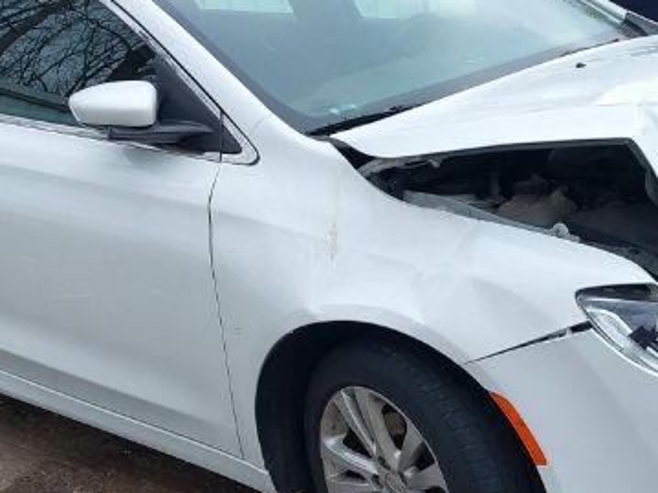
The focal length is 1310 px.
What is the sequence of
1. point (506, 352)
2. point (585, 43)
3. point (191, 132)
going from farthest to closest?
point (585, 43) → point (191, 132) → point (506, 352)

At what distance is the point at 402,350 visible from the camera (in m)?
2.96

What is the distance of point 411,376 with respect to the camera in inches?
115

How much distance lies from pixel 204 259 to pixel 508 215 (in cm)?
77

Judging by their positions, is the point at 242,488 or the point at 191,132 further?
the point at 242,488

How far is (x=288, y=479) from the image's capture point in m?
3.41

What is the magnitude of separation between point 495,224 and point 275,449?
35.4 inches

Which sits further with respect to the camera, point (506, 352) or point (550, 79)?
point (550, 79)

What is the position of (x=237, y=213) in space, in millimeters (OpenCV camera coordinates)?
(-224, -80, 3261)

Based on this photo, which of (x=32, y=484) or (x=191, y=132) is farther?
(x=32, y=484)

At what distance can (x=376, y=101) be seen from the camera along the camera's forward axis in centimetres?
347

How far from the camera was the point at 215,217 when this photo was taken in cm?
330

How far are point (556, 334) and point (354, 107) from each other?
3.33ft

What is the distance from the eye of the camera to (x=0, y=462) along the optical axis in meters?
4.47

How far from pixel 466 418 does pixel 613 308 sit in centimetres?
42

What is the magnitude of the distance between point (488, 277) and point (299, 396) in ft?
2.49

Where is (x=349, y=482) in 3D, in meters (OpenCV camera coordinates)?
(0.05, 0.59, 3.24)

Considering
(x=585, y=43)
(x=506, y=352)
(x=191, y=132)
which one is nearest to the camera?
(x=506, y=352)

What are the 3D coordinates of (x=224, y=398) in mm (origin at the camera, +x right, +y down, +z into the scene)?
(-269, 394, 3395)

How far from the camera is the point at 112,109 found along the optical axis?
10.9 feet

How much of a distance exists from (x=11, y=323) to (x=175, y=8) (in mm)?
1114

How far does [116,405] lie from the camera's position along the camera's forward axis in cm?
378

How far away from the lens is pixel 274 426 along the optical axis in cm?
336
